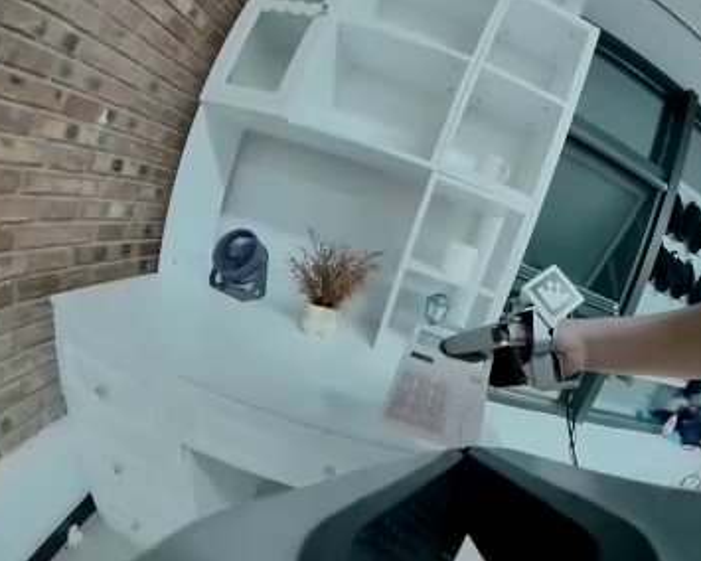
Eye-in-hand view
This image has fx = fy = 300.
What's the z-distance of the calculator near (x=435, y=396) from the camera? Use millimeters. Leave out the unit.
335
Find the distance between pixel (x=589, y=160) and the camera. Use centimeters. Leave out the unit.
117.0
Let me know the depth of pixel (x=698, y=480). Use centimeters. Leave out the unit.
63.6
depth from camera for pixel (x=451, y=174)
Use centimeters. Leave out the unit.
72.3
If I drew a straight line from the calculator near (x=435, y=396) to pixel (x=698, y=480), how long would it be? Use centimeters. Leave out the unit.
188.4
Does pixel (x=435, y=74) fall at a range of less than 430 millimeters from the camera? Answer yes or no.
No
